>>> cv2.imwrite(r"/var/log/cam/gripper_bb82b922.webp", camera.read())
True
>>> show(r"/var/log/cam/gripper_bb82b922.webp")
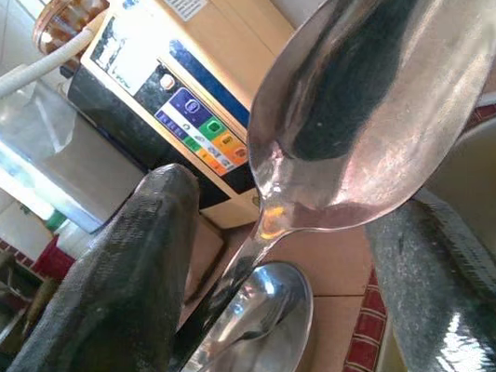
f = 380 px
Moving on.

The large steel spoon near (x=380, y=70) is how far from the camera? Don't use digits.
eighty-seven millimetres
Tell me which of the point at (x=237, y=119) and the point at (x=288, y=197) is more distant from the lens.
the point at (x=237, y=119)
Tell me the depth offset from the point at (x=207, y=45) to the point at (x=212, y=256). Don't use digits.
one hundred eighty-eight millimetres
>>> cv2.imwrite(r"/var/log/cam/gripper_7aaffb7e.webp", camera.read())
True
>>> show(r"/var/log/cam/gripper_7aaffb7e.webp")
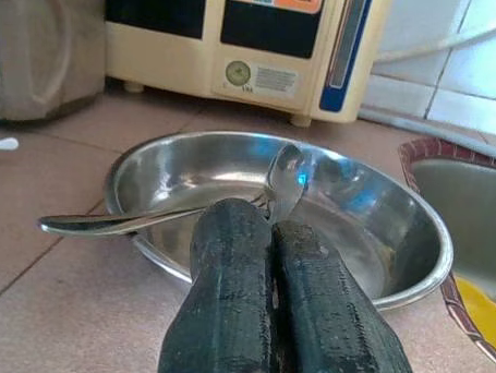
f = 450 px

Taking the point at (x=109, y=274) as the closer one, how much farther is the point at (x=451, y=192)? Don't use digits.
two hundred fifty-four millimetres
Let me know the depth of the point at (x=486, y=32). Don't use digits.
four hundred sixty-seven millimetres
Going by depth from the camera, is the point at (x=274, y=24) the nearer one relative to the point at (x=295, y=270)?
no
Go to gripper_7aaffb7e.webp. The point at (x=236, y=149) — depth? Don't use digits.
two hundred seventy millimetres
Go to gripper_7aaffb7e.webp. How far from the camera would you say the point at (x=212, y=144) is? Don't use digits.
two hundred sixty-four millimetres
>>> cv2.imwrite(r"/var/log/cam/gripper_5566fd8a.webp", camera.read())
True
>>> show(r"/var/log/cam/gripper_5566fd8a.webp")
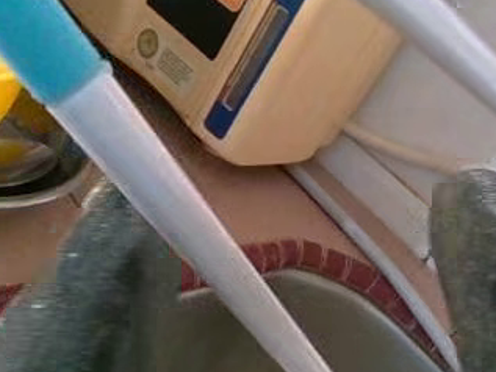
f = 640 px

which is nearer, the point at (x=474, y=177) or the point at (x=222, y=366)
the point at (x=474, y=177)
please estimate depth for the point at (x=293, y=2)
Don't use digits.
three hundred fifty-two millimetres
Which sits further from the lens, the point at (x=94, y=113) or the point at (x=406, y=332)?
the point at (x=406, y=332)
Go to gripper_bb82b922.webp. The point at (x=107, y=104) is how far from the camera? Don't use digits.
four hundred forty-two millimetres
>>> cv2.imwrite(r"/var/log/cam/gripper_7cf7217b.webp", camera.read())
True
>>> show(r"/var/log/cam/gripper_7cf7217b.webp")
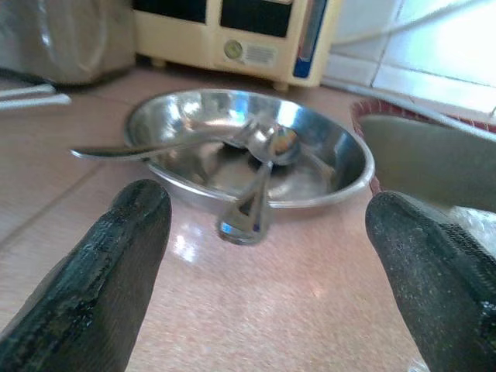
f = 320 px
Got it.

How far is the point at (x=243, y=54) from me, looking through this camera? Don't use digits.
three hundred forty-one millimetres
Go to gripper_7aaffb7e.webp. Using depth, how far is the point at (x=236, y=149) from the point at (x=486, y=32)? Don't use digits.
three hundred fifty-one millimetres
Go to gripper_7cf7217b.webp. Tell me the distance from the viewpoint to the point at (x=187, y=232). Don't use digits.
one hundred sixty-nine millimetres
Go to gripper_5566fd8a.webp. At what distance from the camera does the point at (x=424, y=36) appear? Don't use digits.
eighty-one millimetres
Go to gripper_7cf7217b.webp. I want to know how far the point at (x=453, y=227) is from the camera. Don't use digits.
seventy-two millimetres
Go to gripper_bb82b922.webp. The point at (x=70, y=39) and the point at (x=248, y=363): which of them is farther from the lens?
the point at (x=70, y=39)
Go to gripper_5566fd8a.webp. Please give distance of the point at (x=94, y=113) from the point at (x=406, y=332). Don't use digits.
three hundred seventy millimetres
